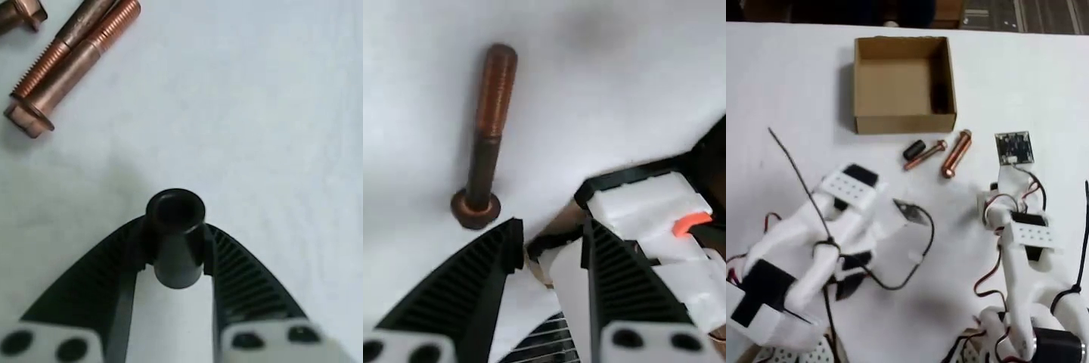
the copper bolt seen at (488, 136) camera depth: 12 cm
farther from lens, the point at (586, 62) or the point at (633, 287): the point at (586, 62)
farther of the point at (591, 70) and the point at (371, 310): the point at (371, 310)
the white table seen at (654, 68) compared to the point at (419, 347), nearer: the point at (419, 347)
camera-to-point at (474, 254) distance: 11 cm
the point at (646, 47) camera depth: 13 cm
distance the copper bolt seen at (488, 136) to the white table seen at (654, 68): 7 cm
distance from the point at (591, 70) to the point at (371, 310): 18 cm
